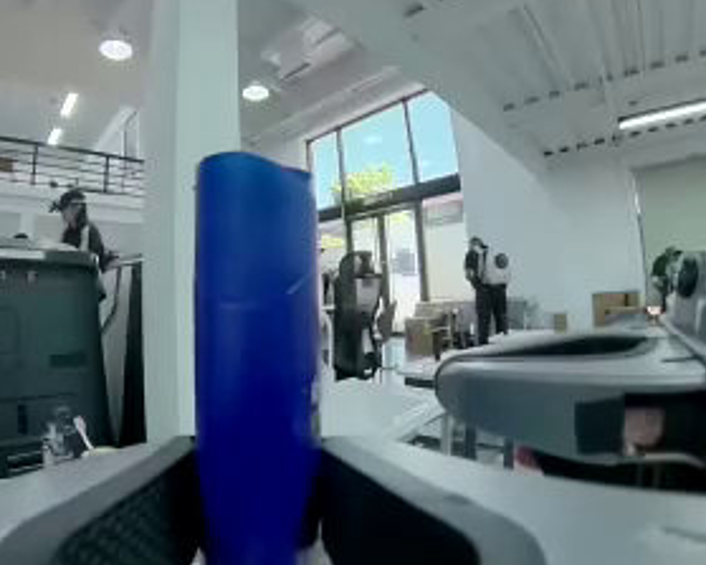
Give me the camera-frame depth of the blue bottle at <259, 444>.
About 0.085 m.
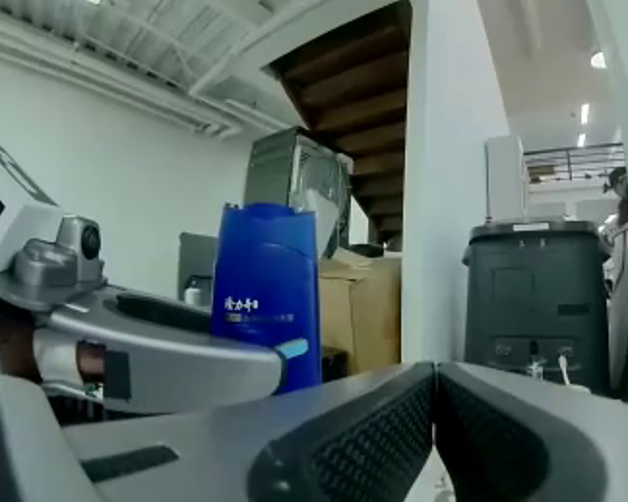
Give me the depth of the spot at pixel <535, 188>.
About 4.320 m.
